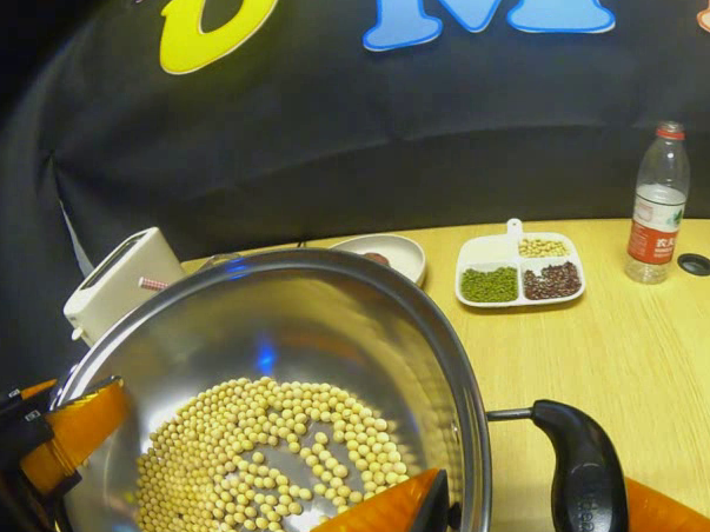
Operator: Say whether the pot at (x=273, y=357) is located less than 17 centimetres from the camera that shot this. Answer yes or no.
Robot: No.
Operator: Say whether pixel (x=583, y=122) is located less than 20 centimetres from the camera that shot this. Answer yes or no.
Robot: No.
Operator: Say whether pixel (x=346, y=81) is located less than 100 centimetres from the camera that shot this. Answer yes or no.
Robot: Yes.
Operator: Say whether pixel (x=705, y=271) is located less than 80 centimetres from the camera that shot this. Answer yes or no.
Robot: Yes.
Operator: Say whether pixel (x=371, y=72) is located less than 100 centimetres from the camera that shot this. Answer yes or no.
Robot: Yes.
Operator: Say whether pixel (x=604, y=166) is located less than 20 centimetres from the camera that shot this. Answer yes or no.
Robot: No.
